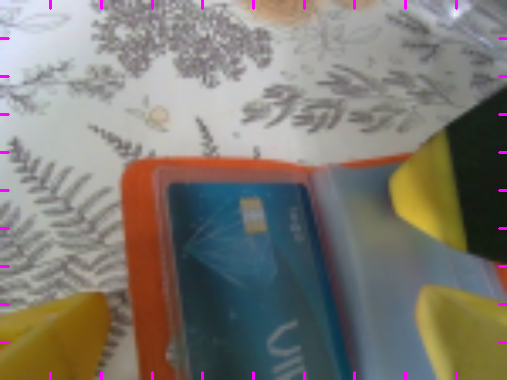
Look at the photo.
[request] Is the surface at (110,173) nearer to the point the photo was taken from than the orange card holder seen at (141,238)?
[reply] no
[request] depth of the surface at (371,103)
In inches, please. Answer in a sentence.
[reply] It's roughly 6 in from the lens.
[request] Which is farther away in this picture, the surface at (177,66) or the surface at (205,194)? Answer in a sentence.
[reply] The surface at (177,66), it's more distant.
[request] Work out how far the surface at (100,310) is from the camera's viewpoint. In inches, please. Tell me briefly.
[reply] About 4 in from the camera.
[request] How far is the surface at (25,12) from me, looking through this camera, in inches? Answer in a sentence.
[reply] I'd estimate 5 in.
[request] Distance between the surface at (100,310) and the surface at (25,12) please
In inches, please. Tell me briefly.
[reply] Estimated: 5 in.
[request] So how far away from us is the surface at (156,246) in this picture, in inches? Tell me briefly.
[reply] Roughly 3 in from the viewpoint.
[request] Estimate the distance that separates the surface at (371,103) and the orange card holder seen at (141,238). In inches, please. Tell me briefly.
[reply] 5 in or so.
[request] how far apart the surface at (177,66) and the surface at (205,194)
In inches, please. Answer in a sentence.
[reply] That's roughly 3 in.
